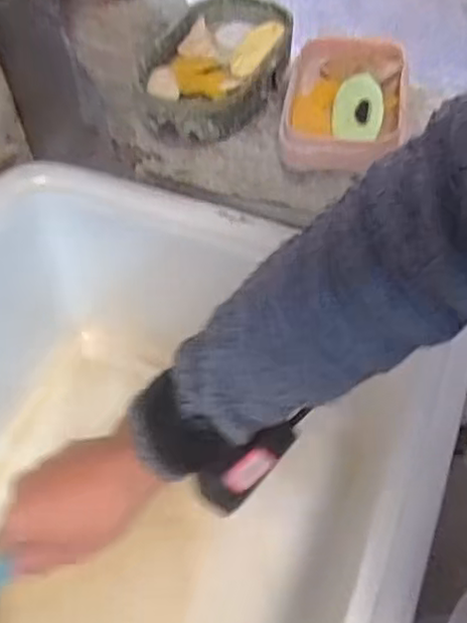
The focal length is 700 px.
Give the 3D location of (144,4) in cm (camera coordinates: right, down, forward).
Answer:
(-6.9, -23.7, 53.7)

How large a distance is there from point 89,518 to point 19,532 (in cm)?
4.8

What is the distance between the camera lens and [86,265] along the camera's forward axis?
0.626 meters

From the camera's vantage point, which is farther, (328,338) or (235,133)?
(235,133)

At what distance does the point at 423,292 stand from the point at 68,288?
417 millimetres

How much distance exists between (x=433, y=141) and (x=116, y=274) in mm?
392

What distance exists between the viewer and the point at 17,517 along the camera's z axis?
41.1 cm

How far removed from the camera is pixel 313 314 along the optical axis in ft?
1.062

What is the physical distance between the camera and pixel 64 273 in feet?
2.086

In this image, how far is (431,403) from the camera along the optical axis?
436mm

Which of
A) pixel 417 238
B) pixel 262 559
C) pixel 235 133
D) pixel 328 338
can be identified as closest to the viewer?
pixel 417 238

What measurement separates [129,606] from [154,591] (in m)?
0.022

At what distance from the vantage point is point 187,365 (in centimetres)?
37.1

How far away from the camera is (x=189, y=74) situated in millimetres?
515

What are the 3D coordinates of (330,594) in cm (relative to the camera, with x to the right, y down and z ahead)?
(7.6, 22.2, 54.6)

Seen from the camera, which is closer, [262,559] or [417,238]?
[417,238]

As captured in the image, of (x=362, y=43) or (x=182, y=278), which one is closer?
(x=362, y=43)

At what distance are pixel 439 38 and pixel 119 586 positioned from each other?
3.159ft

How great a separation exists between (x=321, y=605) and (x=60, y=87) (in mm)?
521

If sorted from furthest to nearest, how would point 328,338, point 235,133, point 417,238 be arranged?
point 235,133 → point 328,338 → point 417,238

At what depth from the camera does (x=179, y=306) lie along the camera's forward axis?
2.042 feet

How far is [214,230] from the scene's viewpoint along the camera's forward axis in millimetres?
542

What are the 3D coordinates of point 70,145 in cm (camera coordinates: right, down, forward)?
(-17.1, -17.5, 73.2)
